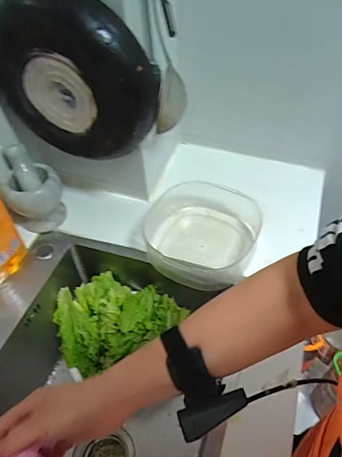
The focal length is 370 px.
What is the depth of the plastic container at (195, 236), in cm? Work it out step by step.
Edge pixels: (142, 230), (261, 230)
Actual size ≈ 22.9 cm
Apparent size = 261 - 142 = 119 px
Distance = focal length · actual size / apparent size = 370 · 22.9 / 119 = 71.2 cm
